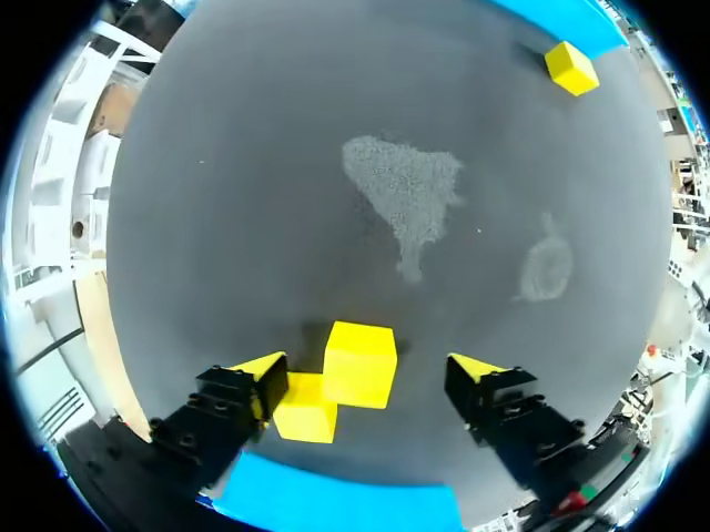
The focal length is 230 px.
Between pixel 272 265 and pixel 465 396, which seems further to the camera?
pixel 272 265

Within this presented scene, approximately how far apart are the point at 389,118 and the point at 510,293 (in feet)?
0.373

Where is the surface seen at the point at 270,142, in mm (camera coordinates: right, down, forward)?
(-50, -67, 101)

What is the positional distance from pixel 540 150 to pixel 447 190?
74 mm

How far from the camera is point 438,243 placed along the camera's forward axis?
0.359ft

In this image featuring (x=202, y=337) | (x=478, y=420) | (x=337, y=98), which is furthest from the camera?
(x=202, y=337)

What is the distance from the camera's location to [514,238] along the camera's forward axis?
0.353 ft

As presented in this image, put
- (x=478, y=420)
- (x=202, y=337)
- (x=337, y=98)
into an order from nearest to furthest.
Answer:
(x=478, y=420)
(x=337, y=98)
(x=202, y=337)

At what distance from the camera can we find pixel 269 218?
10.8cm

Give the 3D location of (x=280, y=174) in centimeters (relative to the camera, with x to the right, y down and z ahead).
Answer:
(-4.3, -4.8, 10.5)

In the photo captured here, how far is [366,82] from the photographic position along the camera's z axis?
0.311 feet

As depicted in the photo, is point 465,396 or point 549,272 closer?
point 465,396

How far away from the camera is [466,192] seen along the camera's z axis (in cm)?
10.5

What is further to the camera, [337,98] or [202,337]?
[202,337]

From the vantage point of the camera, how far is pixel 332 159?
10.3 centimetres

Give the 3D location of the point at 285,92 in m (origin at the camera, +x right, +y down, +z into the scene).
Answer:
(-0.044, -0.099, 0.096)

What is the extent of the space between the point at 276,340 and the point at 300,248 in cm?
5.3

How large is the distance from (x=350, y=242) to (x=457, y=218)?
2.13 inches

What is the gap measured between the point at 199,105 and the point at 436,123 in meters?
0.150

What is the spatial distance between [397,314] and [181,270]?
0.440ft

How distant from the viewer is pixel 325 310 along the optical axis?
4.56 inches

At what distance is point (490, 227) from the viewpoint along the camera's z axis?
0.352ft

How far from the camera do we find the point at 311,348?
120 mm
